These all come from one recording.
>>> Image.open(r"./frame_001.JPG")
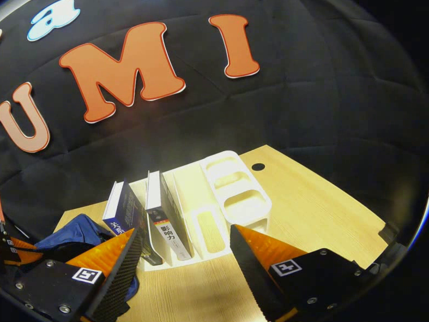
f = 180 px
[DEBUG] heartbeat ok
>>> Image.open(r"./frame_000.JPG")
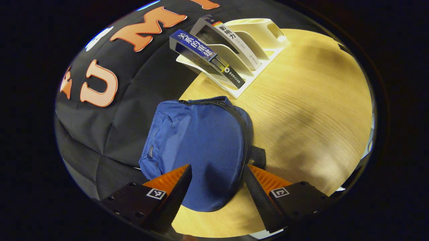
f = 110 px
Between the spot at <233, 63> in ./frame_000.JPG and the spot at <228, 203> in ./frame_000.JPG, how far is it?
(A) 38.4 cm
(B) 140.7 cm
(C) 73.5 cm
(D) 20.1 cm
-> (A) 38.4 cm
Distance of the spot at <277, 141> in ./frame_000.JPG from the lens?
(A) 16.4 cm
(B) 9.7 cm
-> (A) 16.4 cm
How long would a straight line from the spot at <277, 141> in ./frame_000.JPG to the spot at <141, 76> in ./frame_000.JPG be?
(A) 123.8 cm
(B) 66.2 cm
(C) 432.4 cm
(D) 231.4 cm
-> (B) 66.2 cm
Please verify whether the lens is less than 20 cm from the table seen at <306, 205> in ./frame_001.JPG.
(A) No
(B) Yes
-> (A) No
